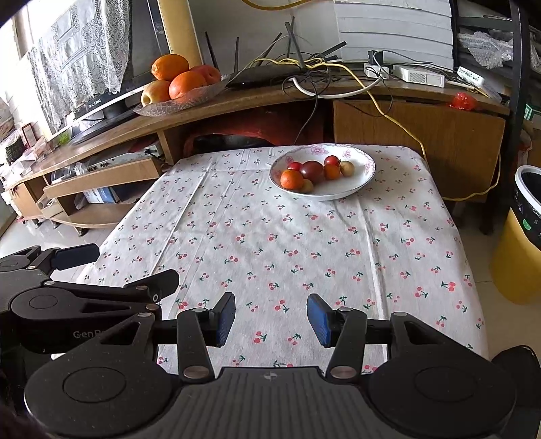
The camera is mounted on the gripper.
Looking through the camera, point [199, 196] is about 465 millimeters away.
Looking through the camera, point [390, 118] is about 420 millimeters away.
Looking through the camera, point [299, 255] is about 324 millimeters away.
Looking through the camera, point [233, 356] is about 237 millimeters away.
Looking through the camera, point [425, 302] is about 232 millimeters away.
Looking through the camera, point [166, 242] is about 379 millimeters away.
Point [186, 180] has a depth from the camera of 522 millimeters.
